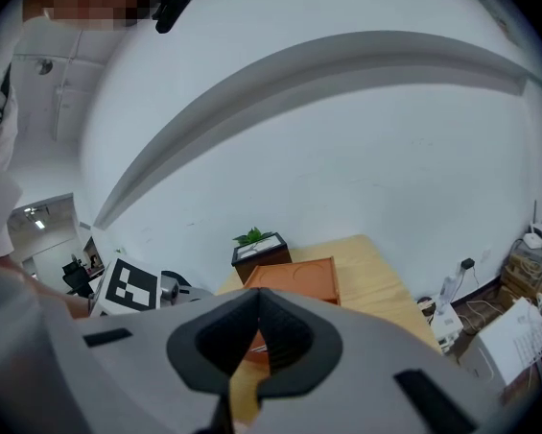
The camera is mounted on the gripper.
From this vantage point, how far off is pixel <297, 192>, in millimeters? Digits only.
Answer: 622
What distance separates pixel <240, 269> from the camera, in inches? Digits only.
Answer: 19.5
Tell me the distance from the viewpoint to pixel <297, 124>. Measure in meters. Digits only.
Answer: 0.540
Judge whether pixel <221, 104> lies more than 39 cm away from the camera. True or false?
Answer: true
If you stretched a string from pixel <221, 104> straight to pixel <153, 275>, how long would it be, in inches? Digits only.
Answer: 28.9
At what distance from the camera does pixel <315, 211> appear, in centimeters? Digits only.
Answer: 62.5
